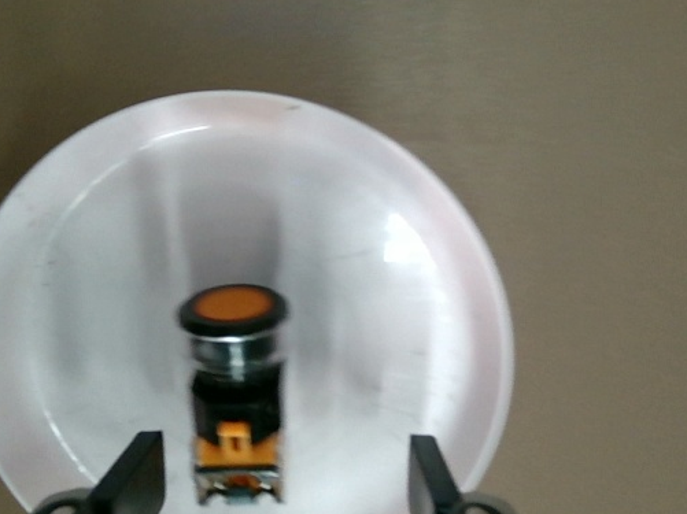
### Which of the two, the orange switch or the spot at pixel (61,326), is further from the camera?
the spot at pixel (61,326)

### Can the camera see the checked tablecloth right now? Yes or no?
no

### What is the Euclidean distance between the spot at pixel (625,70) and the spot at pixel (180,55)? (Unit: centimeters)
15.1 centimeters

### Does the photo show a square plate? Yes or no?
no

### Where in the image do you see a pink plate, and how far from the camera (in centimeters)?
(63,276), 18.3 centimeters

